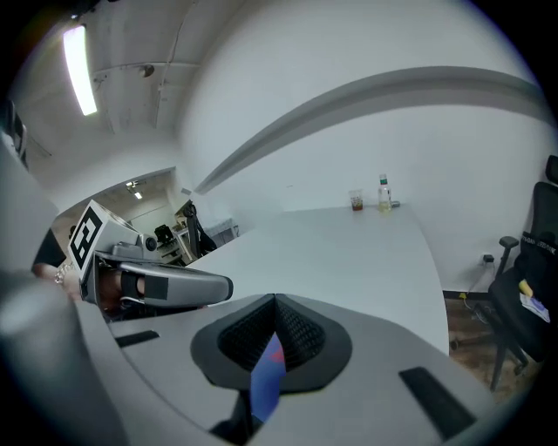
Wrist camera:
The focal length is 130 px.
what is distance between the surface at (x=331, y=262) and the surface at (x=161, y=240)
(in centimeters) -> 713.4 centimeters
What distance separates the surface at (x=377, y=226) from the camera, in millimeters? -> 495 millimeters
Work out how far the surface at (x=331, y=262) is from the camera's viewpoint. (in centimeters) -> 38.3 centimeters
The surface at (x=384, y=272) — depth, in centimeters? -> 27.2 centimeters
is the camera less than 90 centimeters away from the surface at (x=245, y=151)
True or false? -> false
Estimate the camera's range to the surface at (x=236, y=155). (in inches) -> 51.4 inches
